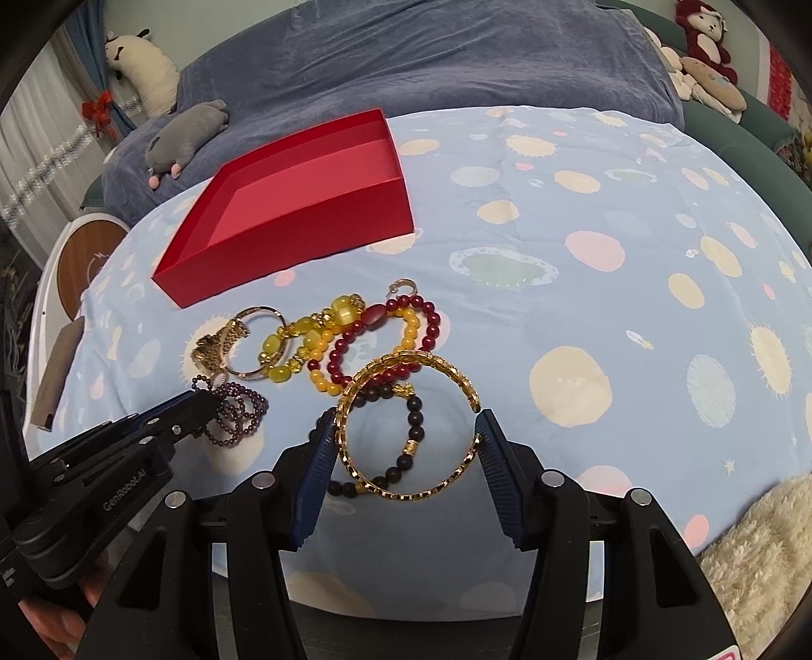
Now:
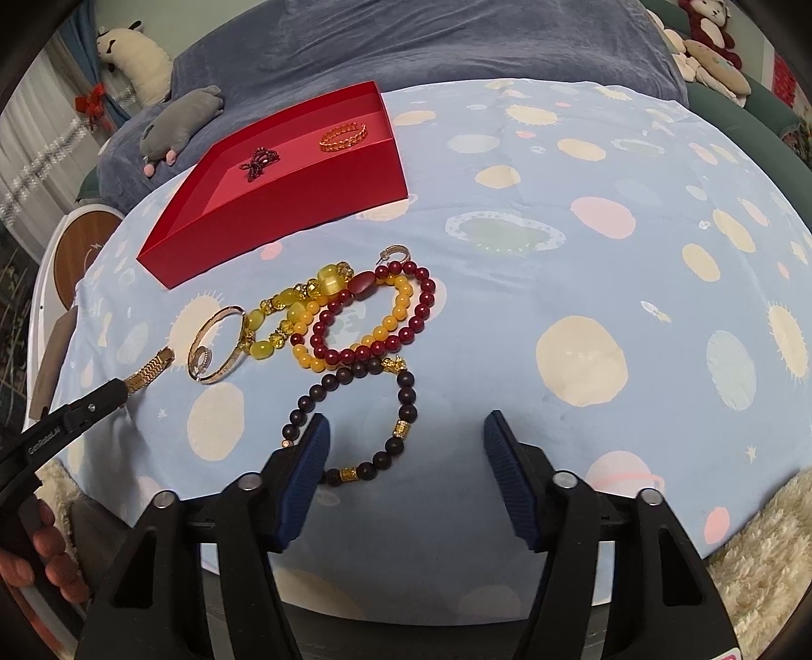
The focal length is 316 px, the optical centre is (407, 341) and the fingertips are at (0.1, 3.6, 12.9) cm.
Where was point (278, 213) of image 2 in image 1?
[290, 243]
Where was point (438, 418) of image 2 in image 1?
[442, 439]
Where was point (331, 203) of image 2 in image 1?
[342, 235]
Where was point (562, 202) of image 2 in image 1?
[557, 236]
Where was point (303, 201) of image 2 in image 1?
[315, 232]
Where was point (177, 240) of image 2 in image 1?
[191, 263]
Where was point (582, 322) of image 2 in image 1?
[571, 351]
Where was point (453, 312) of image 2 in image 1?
[455, 344]
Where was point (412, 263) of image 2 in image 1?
[419, 297]
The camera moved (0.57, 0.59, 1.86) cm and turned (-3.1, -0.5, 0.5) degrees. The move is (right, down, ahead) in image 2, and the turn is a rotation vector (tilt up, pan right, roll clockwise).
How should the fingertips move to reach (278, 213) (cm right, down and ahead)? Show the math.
Same point in image 1: (290, 243)
Lens distortion: too large to triangulate
Depth by eye ~ 20.1 cm
Right of the camera ~ -9.4 cm
Down from the camera ~ -9.3 cm
From the fingertips = (right, down, depth) - fingertips = (-9.4, -9.3, 20.1) - (0.1, 3.6, 12.9) = (-9.5, -12.9, 7.2) cm
Is that point where the fingertips would close? no
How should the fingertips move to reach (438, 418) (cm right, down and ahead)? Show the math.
Same point in image 1: (442, 439)
Lens distortion: small
Without the rotation = (442, 439) rotated by (3.1, 0.5, -0.5) degrees = (445, 420)
Shift in x = 445 - 438 = 7 px, too small to triangulate
Depth by eye ~ 13.4 cm
Right of the camera = (x - centre x) * depth / focal length = (438 - 407) * 13.4 / 316 = 1.3 cm
Down from the camera = (y - centre y) * depth / focal length = (418 - 341) * 13.4 / 316 = 3.3 cm
From the fingertips = (right, down, depth) - fingertips = (1.3, 3.3, 13.4) - (0.1, 3.6, 12.9) = (1.2, -0.3, 0.5) cm
Is that point where the fingertips would close? maybe
